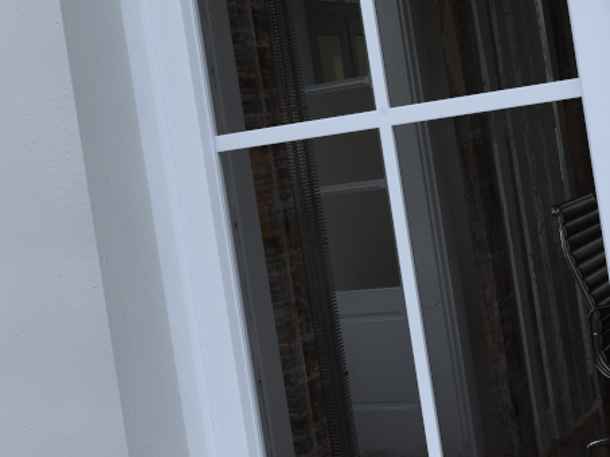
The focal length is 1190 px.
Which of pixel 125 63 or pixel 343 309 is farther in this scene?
pixel 343 309

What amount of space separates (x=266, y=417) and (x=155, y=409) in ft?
5.24

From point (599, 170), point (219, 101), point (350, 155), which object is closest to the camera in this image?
point (599, 170)

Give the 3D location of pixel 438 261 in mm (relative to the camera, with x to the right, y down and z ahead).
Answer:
(541, 132, 4820)

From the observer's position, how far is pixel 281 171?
3.39 m

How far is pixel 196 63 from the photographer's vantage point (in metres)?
1.67

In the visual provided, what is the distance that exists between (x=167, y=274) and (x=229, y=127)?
1.53m

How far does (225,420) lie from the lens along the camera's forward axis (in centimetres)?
171

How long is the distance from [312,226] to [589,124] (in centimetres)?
210

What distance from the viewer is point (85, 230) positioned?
76.9 inches

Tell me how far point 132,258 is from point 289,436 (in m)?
1.75

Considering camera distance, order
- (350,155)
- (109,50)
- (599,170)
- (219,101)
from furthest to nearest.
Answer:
(350,155) → (219,101) → (109,50) → (599,170)

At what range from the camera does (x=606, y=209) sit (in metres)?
1.39

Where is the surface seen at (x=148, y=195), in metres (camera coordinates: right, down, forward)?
(-0.22, -0.05, 1.70)

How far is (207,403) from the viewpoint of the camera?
67.5 inches

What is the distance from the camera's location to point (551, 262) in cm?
509

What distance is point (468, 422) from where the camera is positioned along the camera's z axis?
4.88m

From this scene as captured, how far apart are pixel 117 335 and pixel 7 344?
524mm

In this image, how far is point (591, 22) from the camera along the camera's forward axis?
136cm

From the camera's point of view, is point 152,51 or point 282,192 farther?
point 282,192

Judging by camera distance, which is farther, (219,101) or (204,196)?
(219,101)

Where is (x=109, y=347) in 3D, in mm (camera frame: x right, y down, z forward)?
(-316, 191, 1959)

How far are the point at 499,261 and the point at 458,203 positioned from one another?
337 cm
